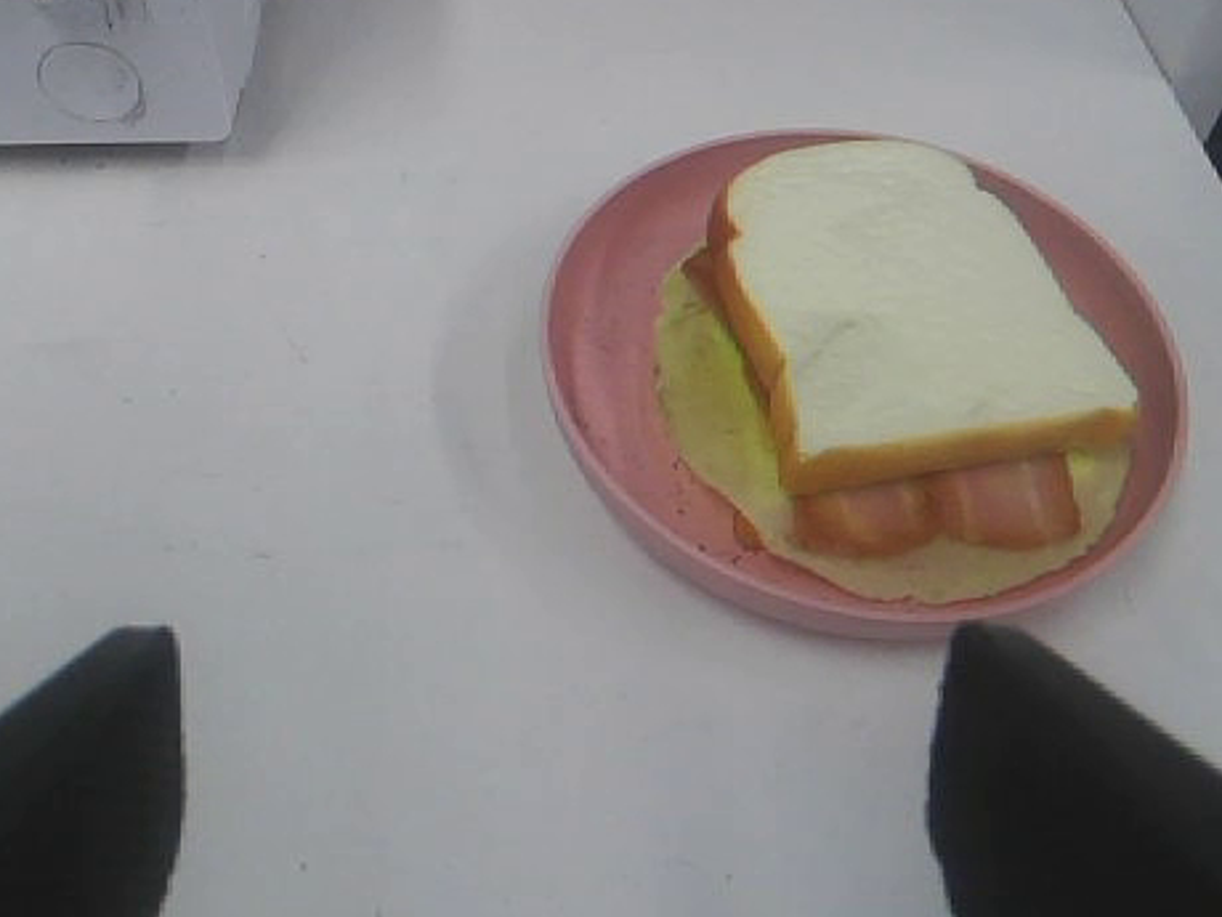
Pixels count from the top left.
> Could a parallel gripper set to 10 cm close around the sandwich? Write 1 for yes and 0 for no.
0
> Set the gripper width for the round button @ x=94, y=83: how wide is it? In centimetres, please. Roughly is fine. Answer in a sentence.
I'd say 4 cm.
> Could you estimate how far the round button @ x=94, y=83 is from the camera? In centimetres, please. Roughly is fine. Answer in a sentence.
It's roughly 48 cm from the lens.
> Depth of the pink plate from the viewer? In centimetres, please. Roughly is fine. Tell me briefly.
Depth: 47 cm.
